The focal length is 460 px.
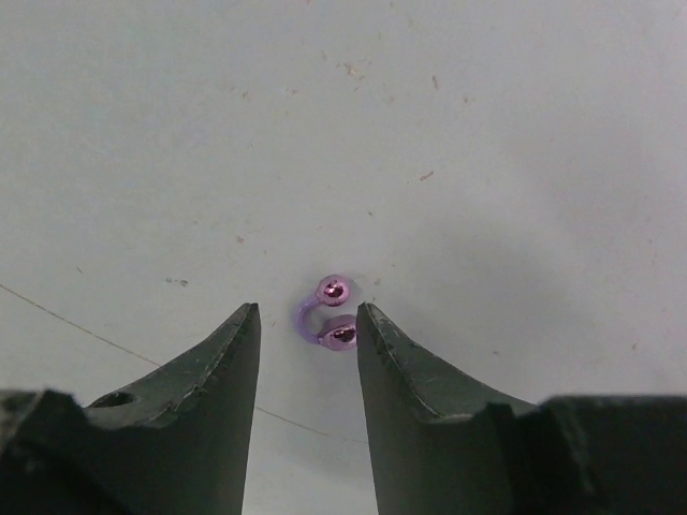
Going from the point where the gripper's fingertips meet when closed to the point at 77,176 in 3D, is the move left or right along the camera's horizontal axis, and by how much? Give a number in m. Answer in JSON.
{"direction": "left", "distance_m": 0.070}

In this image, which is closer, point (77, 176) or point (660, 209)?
point (77, 176)

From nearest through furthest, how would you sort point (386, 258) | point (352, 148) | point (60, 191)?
point (60, 191) < point (352, 148) < point (386, 258)

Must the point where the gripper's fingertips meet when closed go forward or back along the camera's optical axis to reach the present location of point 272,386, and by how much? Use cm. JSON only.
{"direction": "forward", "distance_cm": 3.8}

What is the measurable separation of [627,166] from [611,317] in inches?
3.58

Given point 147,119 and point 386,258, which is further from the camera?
point 386,258

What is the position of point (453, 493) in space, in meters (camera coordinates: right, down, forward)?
(0.014, 0.030, 0.060)

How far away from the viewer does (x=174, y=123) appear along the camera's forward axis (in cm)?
14.6

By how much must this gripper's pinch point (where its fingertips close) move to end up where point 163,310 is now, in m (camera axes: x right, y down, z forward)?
(-0.051, 0.001, 0.009)

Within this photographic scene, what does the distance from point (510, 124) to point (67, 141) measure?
0.592ft

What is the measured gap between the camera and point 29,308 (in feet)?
0.450

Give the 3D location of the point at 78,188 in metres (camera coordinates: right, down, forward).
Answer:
(-0.082, -0.021, 0.136)

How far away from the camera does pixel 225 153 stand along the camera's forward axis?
0.156 m

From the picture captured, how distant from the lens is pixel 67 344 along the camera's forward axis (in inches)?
5.71

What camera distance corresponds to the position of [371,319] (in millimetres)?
125

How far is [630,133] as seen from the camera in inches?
10.13

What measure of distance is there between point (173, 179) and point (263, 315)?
0.062 meters

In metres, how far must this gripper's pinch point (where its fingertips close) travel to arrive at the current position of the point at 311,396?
0.064

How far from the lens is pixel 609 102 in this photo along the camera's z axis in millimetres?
243

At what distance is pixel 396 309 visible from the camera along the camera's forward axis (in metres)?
0.209

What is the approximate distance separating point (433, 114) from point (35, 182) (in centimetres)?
14.7

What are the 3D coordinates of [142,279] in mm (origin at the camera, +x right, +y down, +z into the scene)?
(-69, 8, 152)

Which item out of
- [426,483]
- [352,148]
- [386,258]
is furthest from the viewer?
[386,258]

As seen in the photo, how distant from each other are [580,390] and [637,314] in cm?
6.2

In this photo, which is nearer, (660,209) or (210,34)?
(210,34)

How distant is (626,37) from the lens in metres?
0.238

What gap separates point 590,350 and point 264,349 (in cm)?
21.2
